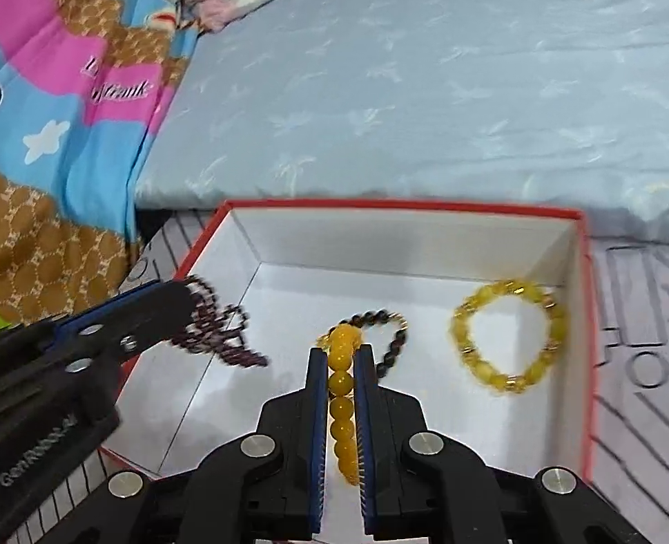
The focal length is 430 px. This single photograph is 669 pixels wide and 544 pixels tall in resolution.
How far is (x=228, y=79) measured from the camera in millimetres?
502

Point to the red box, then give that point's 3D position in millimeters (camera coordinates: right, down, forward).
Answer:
(585, 345), at (108, 32, 160)

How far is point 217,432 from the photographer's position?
246 millimetres

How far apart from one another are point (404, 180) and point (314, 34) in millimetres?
364

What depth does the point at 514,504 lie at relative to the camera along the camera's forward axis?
0.06 m

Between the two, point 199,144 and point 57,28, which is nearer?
point 199,144

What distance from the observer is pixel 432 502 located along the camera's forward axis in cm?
6.6

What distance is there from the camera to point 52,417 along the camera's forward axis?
2.91 inches

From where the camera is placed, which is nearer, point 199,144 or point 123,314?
point 123,314

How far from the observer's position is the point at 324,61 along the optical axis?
457 millimetres

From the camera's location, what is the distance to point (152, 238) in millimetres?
394

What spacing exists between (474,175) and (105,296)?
0.35 m

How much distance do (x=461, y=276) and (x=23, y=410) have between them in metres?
0.25

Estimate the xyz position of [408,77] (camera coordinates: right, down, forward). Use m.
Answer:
(0.073, -0.192, 0.388)

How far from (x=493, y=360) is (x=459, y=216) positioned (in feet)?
0.27

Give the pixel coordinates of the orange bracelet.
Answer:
(340, 401)

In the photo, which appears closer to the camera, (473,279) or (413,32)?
(473,279)

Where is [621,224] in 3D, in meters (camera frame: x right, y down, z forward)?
(0.189, -0.029, 0.235)

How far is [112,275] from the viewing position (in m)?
0.39
